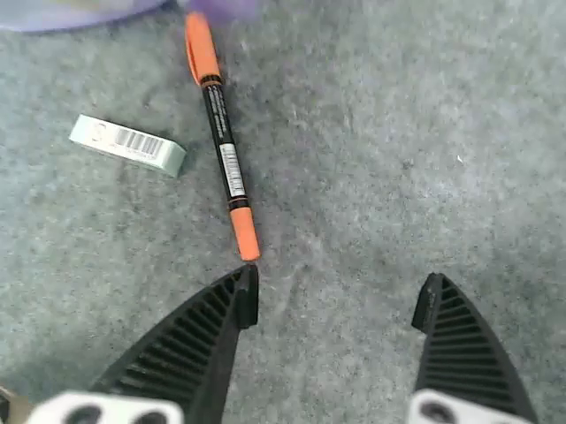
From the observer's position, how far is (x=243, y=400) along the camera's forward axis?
18.7cm

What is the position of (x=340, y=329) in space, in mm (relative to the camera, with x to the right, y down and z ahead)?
(23, 55, 187)

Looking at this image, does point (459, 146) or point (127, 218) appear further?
point (127, 218)

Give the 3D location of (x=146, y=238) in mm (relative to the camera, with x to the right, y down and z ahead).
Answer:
(-77, 14, 213)

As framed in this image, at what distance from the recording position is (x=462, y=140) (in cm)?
19.5

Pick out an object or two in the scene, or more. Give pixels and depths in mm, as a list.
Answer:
- small pale eraser [128, 146]: 207 mm
- orange-and-black marker [222, 150]: 206 mm

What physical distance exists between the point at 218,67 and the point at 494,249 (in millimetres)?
172

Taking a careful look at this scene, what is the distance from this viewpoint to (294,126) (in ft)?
0.695

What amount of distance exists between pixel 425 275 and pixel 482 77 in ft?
0.339

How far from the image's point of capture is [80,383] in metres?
0.202

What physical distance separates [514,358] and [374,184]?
98 millimetres

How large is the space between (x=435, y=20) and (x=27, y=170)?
0.243 meters

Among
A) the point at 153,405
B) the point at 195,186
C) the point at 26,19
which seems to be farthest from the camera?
the point at 26,19

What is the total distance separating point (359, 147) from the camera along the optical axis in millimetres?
203

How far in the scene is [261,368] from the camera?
18.9cm

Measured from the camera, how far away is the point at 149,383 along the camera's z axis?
8.2 cm

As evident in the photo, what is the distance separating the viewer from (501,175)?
0.189 metres
